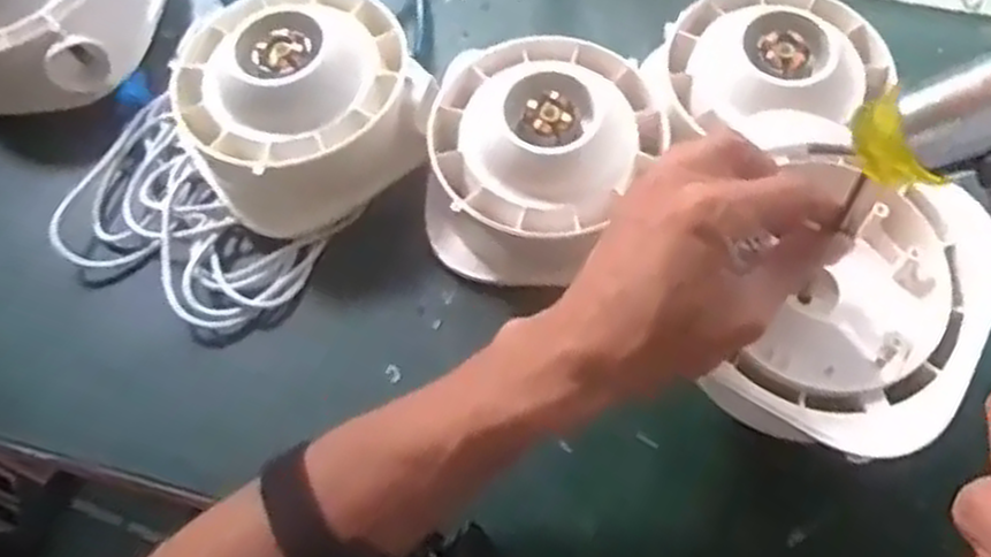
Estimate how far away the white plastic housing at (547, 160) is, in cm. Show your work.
Edge pixels: (547, 36), (547, 286)
Actual span ≈ 13.9 cm
Span in pixels = 286 - 36 = 250 px
Focal length ≈ 890 px
Depth = focal length × actual span / span in pixels = 890 × 13.9 / 250 = 49.5 cm
